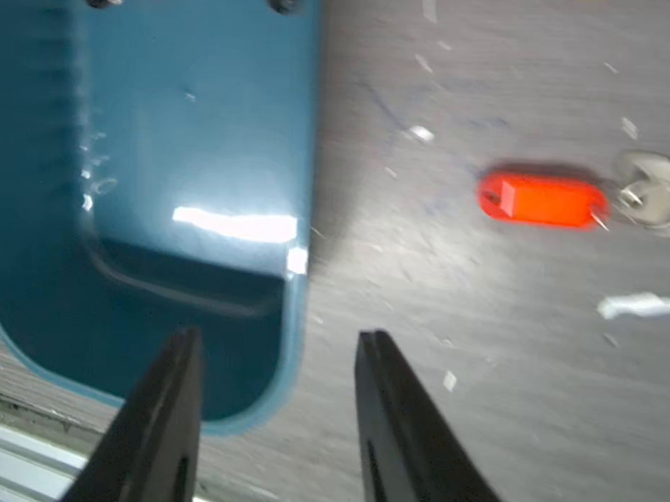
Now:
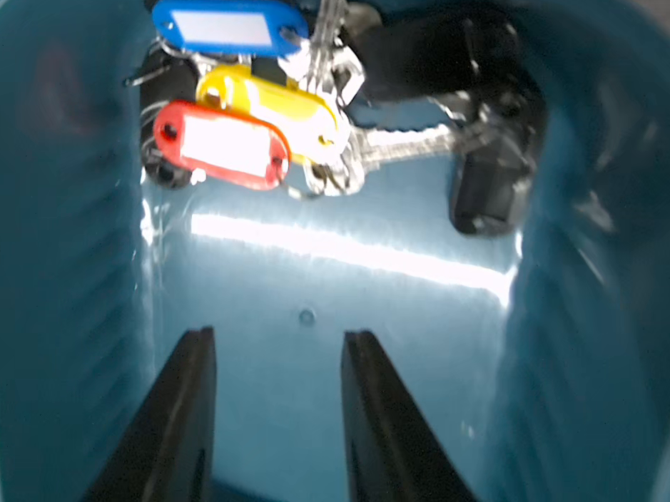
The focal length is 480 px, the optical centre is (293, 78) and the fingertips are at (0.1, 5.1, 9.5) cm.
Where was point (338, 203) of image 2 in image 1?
[202, 4]
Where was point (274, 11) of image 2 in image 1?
out of view
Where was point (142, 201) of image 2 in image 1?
[80, 18]
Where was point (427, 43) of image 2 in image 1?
out of view
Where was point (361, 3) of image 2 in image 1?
out of view
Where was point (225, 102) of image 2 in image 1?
out of view
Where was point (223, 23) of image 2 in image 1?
out of view
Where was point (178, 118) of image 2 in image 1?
out of view
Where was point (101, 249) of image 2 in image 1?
[53, 52]
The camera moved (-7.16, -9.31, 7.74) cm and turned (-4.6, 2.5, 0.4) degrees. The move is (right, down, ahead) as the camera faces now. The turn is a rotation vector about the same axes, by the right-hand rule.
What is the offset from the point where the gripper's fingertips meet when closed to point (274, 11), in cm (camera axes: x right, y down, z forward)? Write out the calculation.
Same point in image 1: out of view, so can't triangulate
Depth by eye: about 12.4 cm
Right of the camera = (x - centre x) * depth / focal length = (274 - 293) * 12.4 / 480 = -0.5 cm
Down from the camera = (y - centre y) * depth / focal length = (11 - 78) * 12.4 / 480 = -1.7 cm
From the fingertips = (right, down, depth) - fingertips = (-0.5, -1.7, 12.4) - (0.1, 5.1, 9.5) = (-0.6, -6.8, 2.9) cm
Between the fingers? no
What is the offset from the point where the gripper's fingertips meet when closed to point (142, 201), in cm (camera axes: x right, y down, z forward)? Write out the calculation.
Same point in image 1: (80, 18)
Lens distortion: small
Corrected for the turn = (80, 18) rotated by (4.6, -2.5, -0.4) degrees = (51, -22)
Parallax in y = -22 - 201 = -223 px
Pixels from centre = -22 - 78 = -100 px
Depth = (focal length * move down - pixels from centre * move ahead) / parallax = (480 * (-9.31) - (-100) * 7.74) / (-223) = (-4468.8 - (-774)) / (-223) = -3694.8 / (-223) = 16.6 cm
Right of the camera: about -5.2 cm
Down from the camera: about 4.0 cm
From the fingertips = (right, down, depth) - fingertips = (-5.2, 4.0, 16.6) - (0.1, 5.1, 9.5) = (-5.3, -1.1, 7.1) cm
Between the fingers? no
